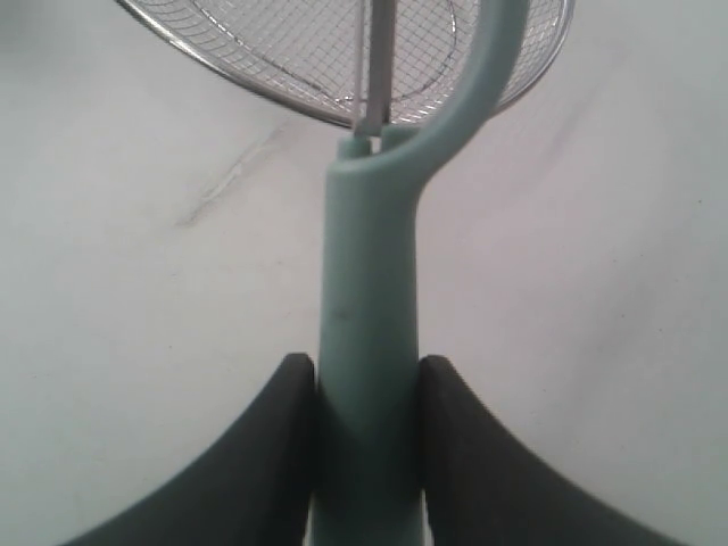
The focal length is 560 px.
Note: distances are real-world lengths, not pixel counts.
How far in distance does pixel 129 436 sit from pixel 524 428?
204 millimetres

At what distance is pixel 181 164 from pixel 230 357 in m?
0.11

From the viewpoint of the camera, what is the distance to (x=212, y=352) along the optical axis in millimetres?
293

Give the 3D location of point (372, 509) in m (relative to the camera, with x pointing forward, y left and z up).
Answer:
(0.101, -0.002, -0.046)

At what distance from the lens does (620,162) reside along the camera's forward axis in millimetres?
347

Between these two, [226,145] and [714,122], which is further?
[714,122]

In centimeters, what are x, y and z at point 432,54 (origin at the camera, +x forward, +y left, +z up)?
(34.2, -4.3, 11.8)

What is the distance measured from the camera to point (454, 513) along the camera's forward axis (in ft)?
0.26

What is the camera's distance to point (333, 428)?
10.3 cm

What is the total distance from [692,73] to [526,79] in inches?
6.43

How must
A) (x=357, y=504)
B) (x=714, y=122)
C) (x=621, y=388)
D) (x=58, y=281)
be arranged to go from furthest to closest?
(x=714, y=122) → (x=621, y=388) → (x=58, y=281) → (x=357, y=504)

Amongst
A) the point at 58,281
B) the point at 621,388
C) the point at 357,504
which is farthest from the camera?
the point at 621,388

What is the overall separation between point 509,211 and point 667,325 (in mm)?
112

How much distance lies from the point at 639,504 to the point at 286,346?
20.7 cm

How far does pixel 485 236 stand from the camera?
1.070ft

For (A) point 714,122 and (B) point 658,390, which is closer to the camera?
(B) point 658,390

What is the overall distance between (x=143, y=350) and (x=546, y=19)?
269 mm

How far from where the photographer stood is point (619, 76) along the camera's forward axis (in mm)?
361

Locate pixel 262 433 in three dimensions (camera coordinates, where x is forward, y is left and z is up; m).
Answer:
(0.085, 0.015, -0.028)

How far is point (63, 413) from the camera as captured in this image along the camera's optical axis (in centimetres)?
27.8

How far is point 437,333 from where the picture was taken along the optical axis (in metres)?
0.31

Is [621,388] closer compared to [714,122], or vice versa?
[621,388]

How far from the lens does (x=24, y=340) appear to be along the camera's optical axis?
28.3 cm
